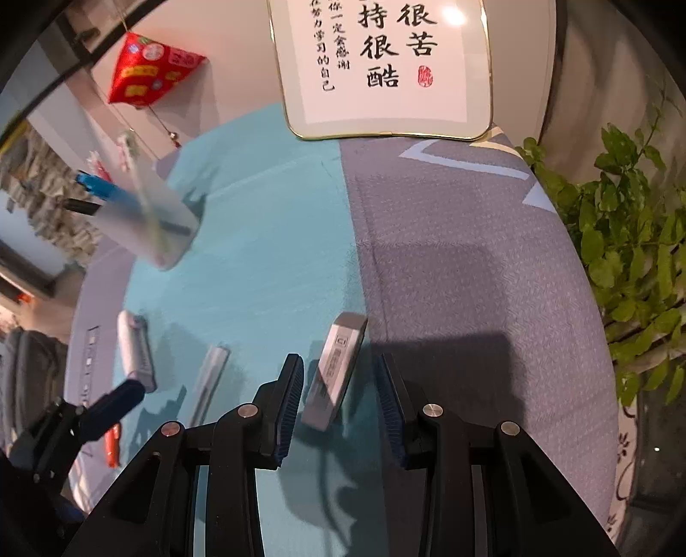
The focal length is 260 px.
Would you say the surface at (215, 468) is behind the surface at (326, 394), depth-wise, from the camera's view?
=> no
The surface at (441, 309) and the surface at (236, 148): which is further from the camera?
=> the surface at (236, 148)
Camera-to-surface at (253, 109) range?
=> 47.5 centimeters
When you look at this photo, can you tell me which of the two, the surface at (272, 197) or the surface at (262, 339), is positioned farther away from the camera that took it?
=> the surface at (272, 197)
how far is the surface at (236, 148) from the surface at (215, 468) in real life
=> 32.5 centimeters
